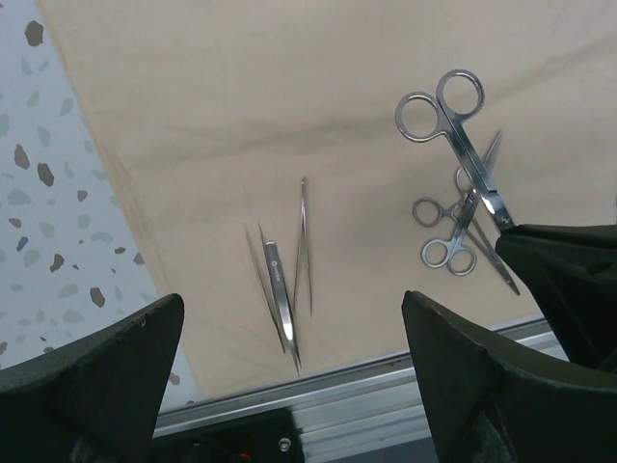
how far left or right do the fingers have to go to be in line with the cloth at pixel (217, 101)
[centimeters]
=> 7.2 cm to the left
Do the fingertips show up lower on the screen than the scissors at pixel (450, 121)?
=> Yes
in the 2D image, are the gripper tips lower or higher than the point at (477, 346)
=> Higher
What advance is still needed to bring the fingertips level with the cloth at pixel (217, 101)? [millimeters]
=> 212 mm
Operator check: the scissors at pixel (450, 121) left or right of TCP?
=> Right
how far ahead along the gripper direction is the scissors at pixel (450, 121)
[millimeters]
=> 105 mm
